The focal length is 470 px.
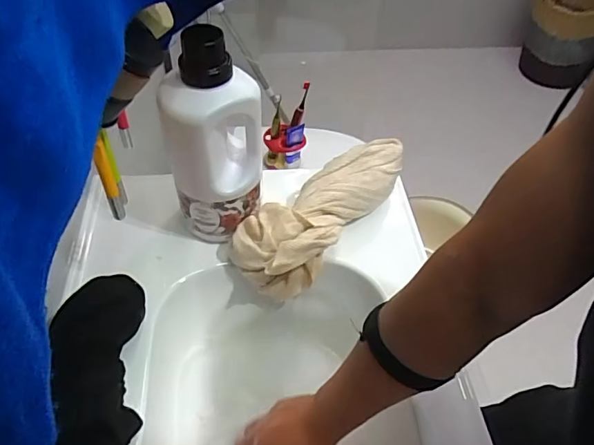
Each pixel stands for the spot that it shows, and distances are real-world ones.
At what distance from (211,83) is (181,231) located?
256mm

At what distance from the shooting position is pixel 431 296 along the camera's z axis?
1.271ft

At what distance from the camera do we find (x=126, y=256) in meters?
0.657

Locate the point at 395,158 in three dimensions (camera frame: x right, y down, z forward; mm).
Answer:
(149, -96, 712)

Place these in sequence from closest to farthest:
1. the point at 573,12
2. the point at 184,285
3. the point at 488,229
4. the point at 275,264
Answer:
the point at 488,229
the point at 275,264
the point at 184,285
the point at 573,12

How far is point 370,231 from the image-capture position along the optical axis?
0.705 meters

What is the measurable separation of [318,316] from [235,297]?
4.98 inches

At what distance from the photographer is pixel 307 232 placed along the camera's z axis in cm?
62.6

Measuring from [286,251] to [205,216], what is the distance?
5.04 inches

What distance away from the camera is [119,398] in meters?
0.511

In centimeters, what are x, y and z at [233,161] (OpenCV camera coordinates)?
(-8.6, -8.3, 63.9)

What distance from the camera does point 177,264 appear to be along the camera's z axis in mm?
673

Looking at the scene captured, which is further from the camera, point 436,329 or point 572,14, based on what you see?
point 572,14

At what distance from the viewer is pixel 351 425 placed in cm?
49.8

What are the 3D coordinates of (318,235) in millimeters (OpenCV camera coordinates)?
(28, 17, 628)

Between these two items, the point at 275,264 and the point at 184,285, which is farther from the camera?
the point at 184,285

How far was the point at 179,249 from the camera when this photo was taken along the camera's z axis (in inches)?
27.12

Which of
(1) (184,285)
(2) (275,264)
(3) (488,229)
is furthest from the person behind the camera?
(1) (184,285)

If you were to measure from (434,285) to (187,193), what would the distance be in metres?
0.355

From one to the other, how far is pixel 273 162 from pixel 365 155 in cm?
69.3

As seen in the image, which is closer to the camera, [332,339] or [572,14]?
[332,339]

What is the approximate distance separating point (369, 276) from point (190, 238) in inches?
10.49

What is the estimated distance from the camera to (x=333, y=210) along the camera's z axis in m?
0.671
